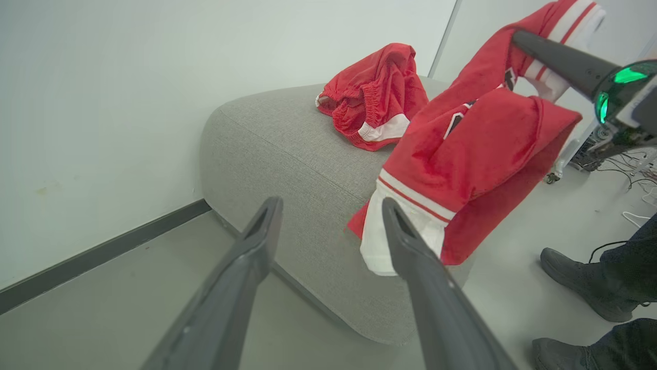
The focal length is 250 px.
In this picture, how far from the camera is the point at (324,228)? The point at (324,228) is at a depth of 38.9 centimeters.
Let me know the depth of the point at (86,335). The camera sees the point at (86,335) at a depth of 42.0 centimeters.
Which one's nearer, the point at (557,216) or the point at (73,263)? Of the point at (557,216) and the point at (73,263), the lower depth value goes to the point at (73,263).
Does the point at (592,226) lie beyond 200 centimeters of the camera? No.
